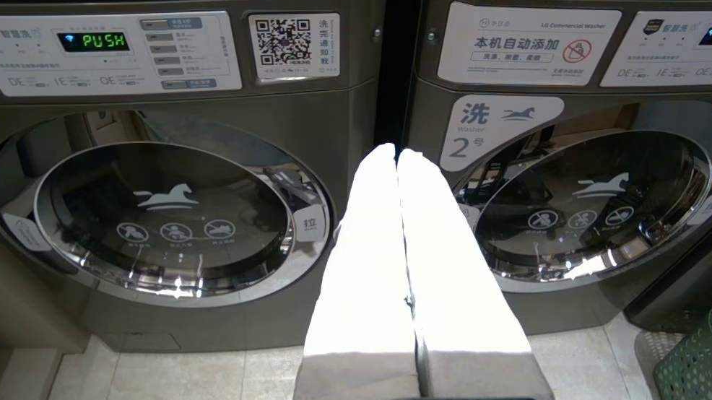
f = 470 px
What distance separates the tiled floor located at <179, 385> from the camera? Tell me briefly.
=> The camera is separated from the tiled floor located at <179, 385> by 1227 millimetres.
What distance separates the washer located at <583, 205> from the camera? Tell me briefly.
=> The camera is separated from the washer located at <583, 205> by 862 millimetres.
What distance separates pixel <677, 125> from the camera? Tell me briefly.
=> The camera is separated from pixel <677, 125> by 708 millimetres.
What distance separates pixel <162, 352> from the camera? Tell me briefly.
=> The camera is separated from pixel <162, 352> by 1262 millimetres.
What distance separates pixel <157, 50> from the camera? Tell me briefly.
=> The camera is separated from pixel <157, 50> by 531 millimetres.
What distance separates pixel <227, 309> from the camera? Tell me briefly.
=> The camera is separated from pixel <227, 309> by 1072 millimetres.
